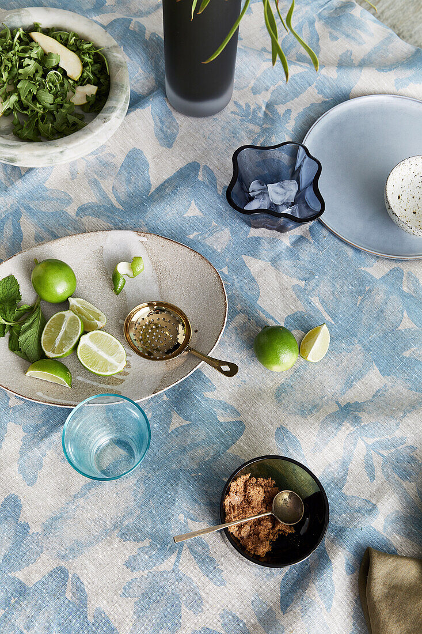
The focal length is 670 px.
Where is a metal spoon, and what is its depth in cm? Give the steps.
Pixel: (279, 511)
Opposite edges: (174, 540), (302, 503)
Span in pixels = sqrt((302 - 174)^2 + (540 - 503)^2) = 133 px
Actual span ≈ 13.7 cm
Depth = focal length * actual span / span in pixels = 670 * 13.7 / 133 = 69.0 cm
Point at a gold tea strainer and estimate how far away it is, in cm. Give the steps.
Pixel: (165, 335)
Opposite edges: (127, 316), (236, 372)
Span in pixels = sqrt((236 - 127)^2 + (372 - 316)^2) = 123 px
Actual span ≈ 14.0 cm
Depth = focal length * actual span / span in pixels = 670 * 14.0 / 123 = 76.3 cm
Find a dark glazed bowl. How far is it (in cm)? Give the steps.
Pixel: (303, 528)
Opposite edges: (278, 456), (295, 562)
Span in pixels = sqrt((295 - 278)^2 + (562 - 456)^2) = 107 px
Actual span ≈ 11.1 cm
Depth = focal length * actual span / span in pixels = 670 * 11.1 / 107 = 69.5 cm
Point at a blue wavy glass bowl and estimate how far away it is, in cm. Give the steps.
Pixel: (276, 172)
Opposite edges: (233, 166), (324, 203)
Span in pixels = sqrt((324 - 233)^2 + (203 - 166)^2) = 98 px
Actual span ≈ 12.1 cm
Depth = focal length * actual span / span in pixels = 670 * 12.1 / 98 = 82.7 cm
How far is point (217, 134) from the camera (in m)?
0.886
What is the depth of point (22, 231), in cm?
83.5
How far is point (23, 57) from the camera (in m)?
0.833
